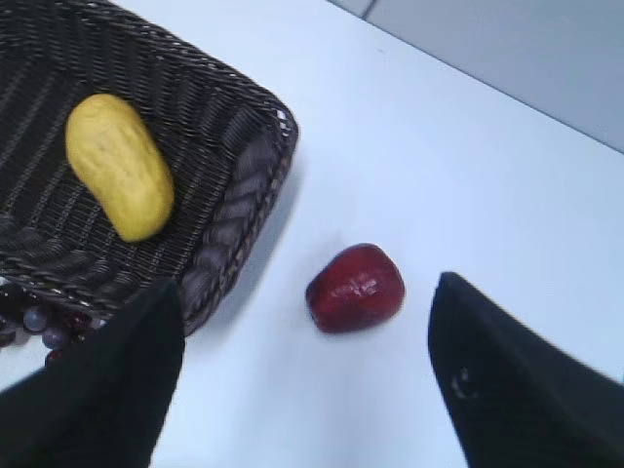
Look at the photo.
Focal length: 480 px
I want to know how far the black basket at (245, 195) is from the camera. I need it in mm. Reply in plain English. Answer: 364 millimetres.
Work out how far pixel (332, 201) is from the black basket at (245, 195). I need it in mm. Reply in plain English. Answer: ~117 millimetres
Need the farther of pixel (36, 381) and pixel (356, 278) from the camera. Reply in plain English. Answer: Pixel (356, 278) is the more distant one.
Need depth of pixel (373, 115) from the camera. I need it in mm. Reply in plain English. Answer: Maybe 478 millimetres.
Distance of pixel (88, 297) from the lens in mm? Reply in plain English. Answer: 308 millimetres.
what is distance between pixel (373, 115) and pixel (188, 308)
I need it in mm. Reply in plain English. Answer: The distance is about 269 millimetres.
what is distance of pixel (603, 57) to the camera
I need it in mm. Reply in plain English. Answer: 406 millimetres.
